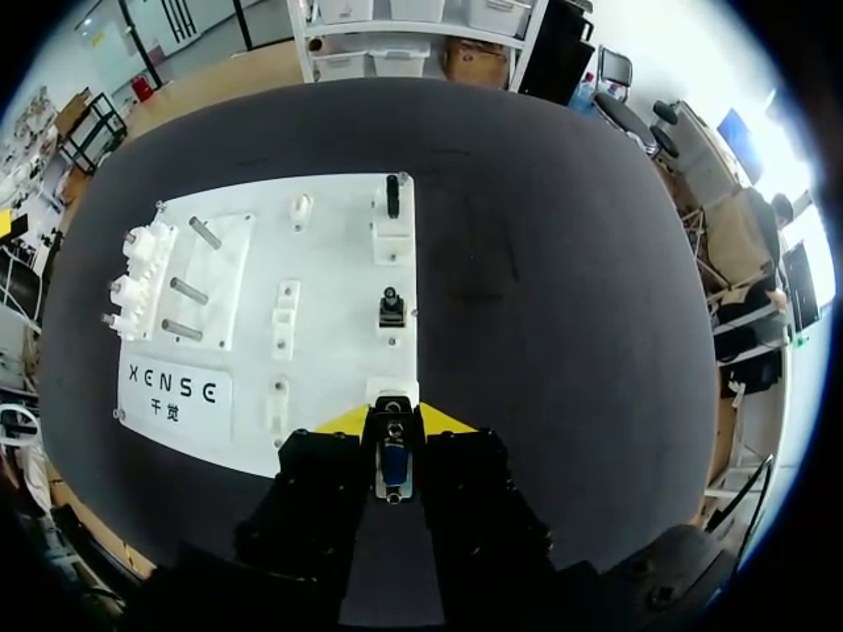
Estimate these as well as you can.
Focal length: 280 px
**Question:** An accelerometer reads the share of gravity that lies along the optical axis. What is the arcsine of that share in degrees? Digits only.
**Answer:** 74

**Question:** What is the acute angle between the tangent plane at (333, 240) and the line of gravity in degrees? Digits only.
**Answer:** 90

